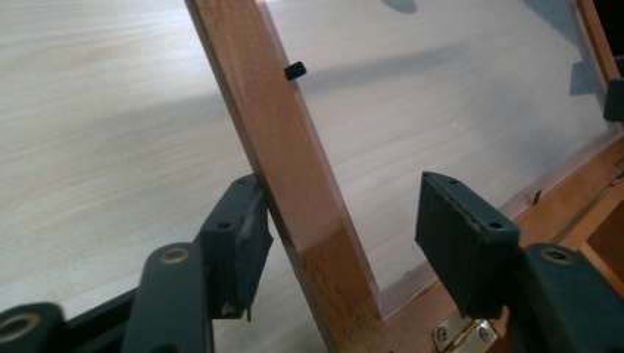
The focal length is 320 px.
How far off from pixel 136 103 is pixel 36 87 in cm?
4.6

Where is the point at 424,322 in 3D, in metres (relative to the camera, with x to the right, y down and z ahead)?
(0.032, 0.042, 0.091)

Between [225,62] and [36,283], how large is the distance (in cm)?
11.5

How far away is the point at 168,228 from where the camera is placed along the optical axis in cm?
14.4

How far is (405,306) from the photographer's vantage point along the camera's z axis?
91 millimetres

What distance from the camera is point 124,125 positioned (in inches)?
6.45

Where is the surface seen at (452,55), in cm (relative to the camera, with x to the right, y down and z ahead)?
(13.6, -11.8, 30.8)

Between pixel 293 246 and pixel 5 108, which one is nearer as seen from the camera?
pixel 293 246

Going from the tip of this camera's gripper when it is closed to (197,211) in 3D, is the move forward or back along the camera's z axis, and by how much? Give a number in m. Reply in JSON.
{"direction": "forward", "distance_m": 0.039}

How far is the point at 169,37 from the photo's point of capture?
206mm

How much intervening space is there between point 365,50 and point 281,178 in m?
0.218

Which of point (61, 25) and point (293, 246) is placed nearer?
point (293, 246)

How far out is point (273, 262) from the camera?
15.1 centimetres

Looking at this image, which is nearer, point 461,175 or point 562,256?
point 562,256

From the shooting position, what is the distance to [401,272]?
0.169 metres

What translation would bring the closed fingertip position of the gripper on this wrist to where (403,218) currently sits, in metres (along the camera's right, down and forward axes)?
(0.044, 0.017, 0.075)

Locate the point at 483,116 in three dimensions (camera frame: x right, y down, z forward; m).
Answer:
(0.145, -0.051, 0.269)

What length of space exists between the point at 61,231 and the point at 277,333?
0.326 feet

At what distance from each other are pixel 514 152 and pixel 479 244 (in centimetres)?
23.3

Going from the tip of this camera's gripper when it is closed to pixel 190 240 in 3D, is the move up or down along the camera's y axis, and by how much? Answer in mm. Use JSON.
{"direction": "down", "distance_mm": 21}

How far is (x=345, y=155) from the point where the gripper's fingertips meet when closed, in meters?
0.089

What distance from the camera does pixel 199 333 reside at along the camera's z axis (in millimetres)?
46

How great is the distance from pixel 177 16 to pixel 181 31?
0.050 feet

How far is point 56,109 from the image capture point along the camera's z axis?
0.157 metres

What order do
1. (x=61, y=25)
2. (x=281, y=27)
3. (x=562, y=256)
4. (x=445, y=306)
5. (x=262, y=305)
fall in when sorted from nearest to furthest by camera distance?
(x=562, y=256) → (x=445, y=306) → (x=262, y=305) → (x=61, y=25) → (x=281, y=27)

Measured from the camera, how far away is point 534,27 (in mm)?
416

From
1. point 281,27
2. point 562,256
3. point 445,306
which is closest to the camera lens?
point 562,256
